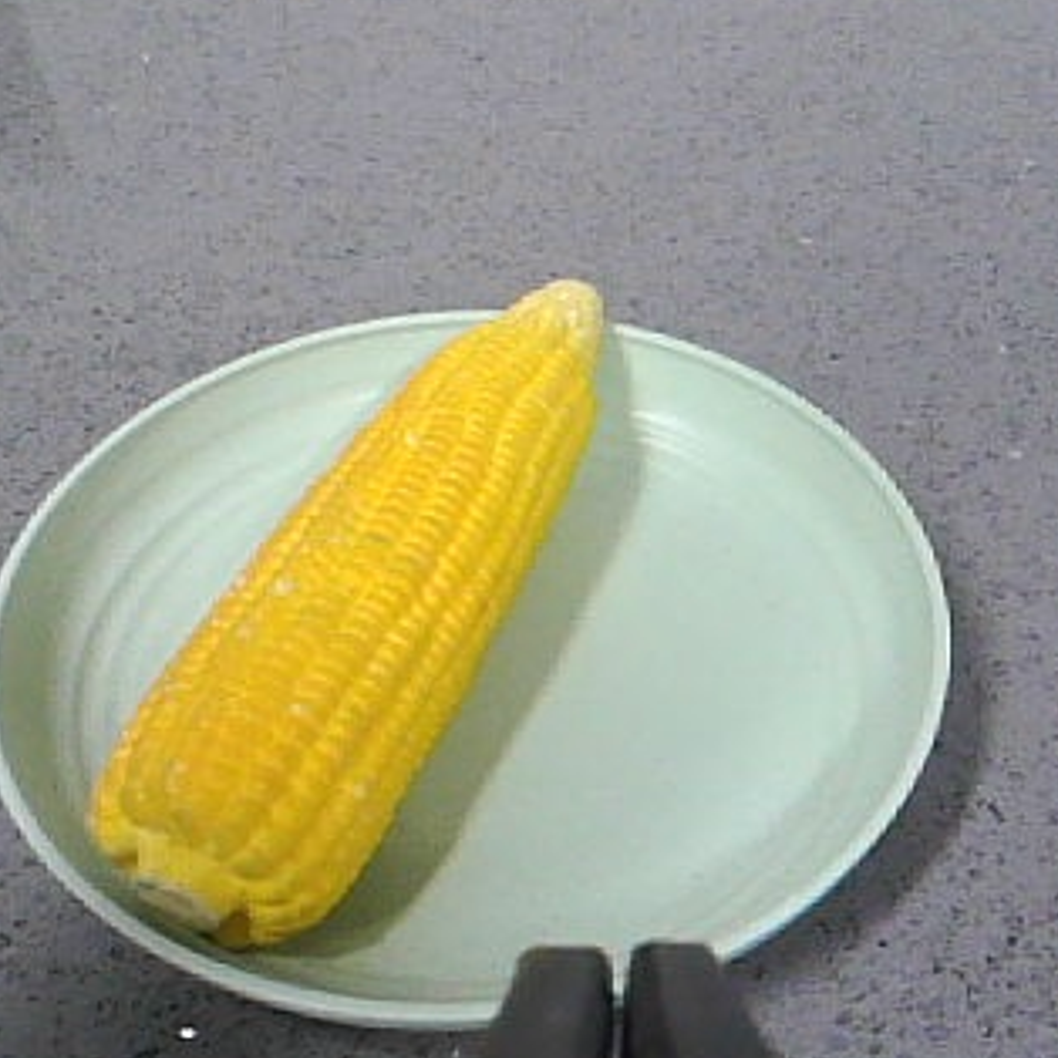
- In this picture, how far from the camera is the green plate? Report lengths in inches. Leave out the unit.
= 12.7
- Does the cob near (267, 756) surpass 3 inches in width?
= no
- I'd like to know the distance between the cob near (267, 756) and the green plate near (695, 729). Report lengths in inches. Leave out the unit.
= 3.3
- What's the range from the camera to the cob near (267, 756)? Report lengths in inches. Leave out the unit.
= 11.2
